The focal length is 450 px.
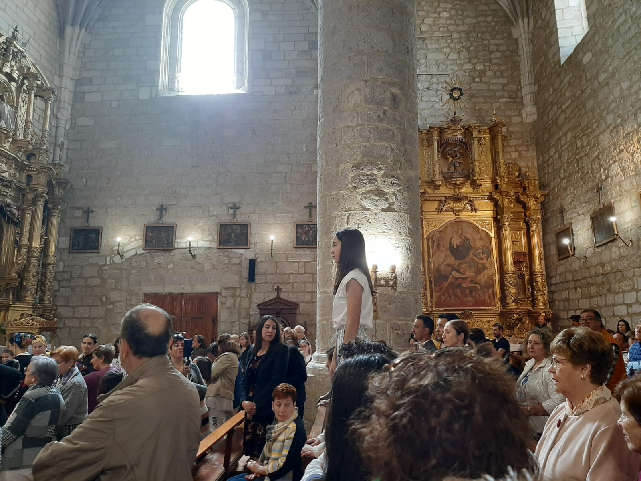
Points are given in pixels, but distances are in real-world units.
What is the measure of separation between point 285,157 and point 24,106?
630 cm

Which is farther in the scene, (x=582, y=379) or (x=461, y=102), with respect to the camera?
(x=461, y=102)

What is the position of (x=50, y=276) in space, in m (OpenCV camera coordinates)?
(-6.66, 0.90, 11.23)

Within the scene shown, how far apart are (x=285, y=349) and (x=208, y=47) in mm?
11700

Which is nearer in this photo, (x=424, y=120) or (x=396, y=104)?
(x=396, y=104)

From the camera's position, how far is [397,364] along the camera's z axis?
0.94m

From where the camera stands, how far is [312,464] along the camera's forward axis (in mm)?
1812

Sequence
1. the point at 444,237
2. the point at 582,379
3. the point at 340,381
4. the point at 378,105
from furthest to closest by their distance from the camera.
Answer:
the point at 444,237 → the point at 378,105 → the point at 582,379 → the point at 340,381

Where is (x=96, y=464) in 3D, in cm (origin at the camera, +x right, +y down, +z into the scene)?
(-83, 83, 168)

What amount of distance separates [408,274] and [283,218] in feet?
23.8

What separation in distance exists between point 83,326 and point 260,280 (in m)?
4.58

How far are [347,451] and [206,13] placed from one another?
14.3 metres

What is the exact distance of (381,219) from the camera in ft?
15.4

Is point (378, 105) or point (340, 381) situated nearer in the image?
point (340, 381)

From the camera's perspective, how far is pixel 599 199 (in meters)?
8.71

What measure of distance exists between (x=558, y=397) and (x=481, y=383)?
267 cm

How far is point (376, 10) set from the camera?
5.02m

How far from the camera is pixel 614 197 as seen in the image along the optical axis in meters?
8.18

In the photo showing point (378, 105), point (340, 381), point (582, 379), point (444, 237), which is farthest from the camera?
point (444, 237)

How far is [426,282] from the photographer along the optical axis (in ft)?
35.0

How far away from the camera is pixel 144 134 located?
482 inches

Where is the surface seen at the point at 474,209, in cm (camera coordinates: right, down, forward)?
(373, -75, 1103)

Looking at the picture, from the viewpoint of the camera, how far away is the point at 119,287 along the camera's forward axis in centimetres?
1152
